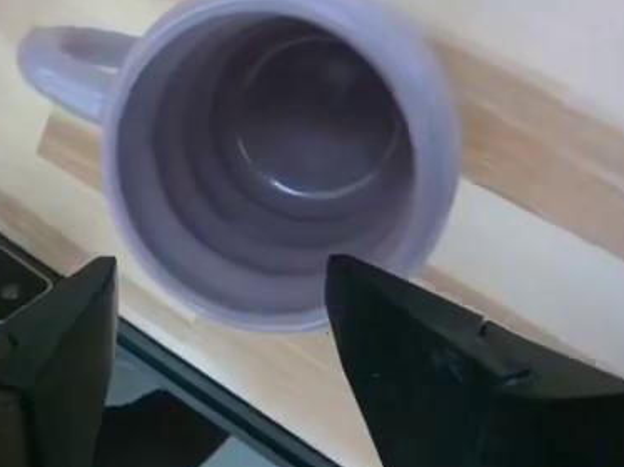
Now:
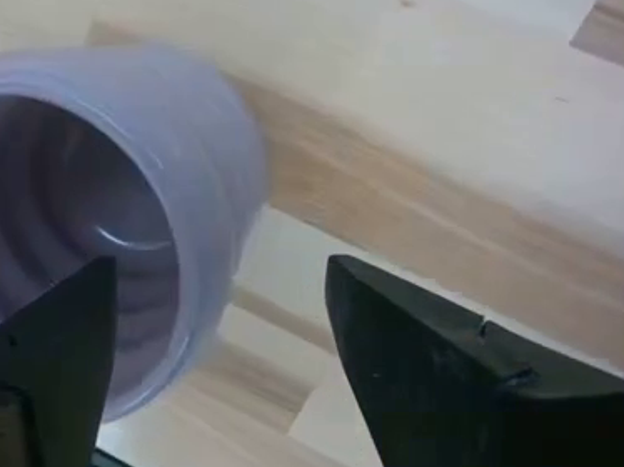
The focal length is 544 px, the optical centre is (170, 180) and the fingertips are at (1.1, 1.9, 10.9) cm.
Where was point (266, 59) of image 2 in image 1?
[456, 14]
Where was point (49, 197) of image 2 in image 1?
[225, 141]
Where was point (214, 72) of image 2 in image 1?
[410, 25]
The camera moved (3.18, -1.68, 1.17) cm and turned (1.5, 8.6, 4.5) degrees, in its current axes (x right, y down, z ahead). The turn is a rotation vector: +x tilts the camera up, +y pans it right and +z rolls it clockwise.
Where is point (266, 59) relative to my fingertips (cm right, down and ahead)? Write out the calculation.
In image 1: (456, 14)
Lens distortion: small
Without the rotation = (456, 14) rotated by (-1.5, -8.6, -4.5) degrees = (345, 22)
Disparity in x = 345 - 266 = 79 px
Pixels from centre = 345 - 170 = 175 px
Depth = (focal length * move right - pixels from centre * move ahead) / disparity = (544 * 3.18 - 175 * 1.17) / 79 = (1729.92 - 204.75) / 79 = 1525.17 / 79 = 19.3 cm
Right of the camera = (x - centre x) * depth / focal length = (266 - 170) * 19.3 / 544 = 3.4 cm
Down from the camera = (y - centre y) * depth / focal length = (59 - 180) * 19.3 / 544 = -4.3 cm
Offset = (right, down, depth) - fingertips = (3.4, -4.3, 19.3) - (1.1, 1.9, 10.9) = (2.3, -6.2, 8.4) cm
Between the fingers? no
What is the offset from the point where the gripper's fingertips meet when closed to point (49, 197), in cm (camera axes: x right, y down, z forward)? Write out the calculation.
In image 1: (225, 141)
Lens distortion: small
Without the rotation = (225, 141) rotated by (-1.5, -8.6, -4.5) degrees = (141, 154)
Disparity in x = 141 - 49 = 92 px
Pixels from centre = 141 - 170 = -29 px
Depth = (focal length * move right - pixels from centre * move ahead) / disparity = (544 * 3.18 - (-29) * 1.17) / 92 = (1729.92 - (-33.93)) / 92 = 1763.85 / 92 = 19.2 cm
Right of the camera = (x - centre x) * depth / focal length = (49 - 170) * 19.2 / 544 = -4.3 cm
Down from the camera = (y - centre y) * depth / focal length = (197 - 180) * 19.2 / 544 = 0.6 cm
Offset = (right, down, depth) - fingertips = (-4.3, 0.6, 19.2) - (1.1, 1.9, 10.9) = (-5.4, -1.3, 8.3) cm
Between the fingers? no
